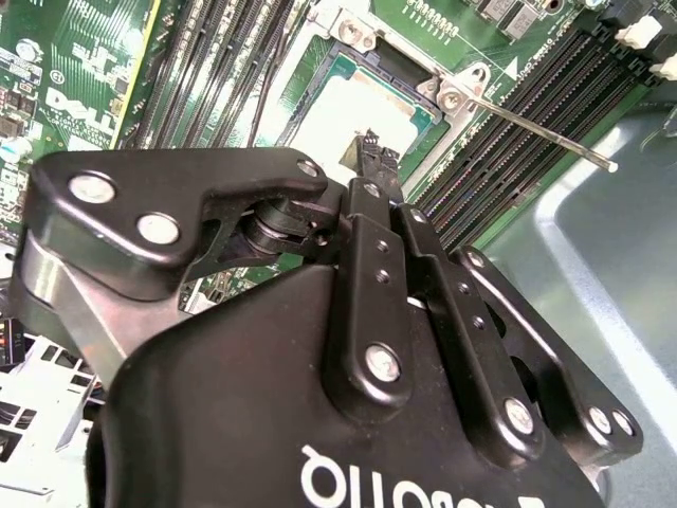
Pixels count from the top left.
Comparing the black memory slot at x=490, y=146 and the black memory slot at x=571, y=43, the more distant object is the black memory slot at x=490, y=146.
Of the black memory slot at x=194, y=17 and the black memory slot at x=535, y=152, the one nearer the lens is the black memory slot at x=194, y=17.
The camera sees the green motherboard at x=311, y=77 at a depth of 16 centimeters.
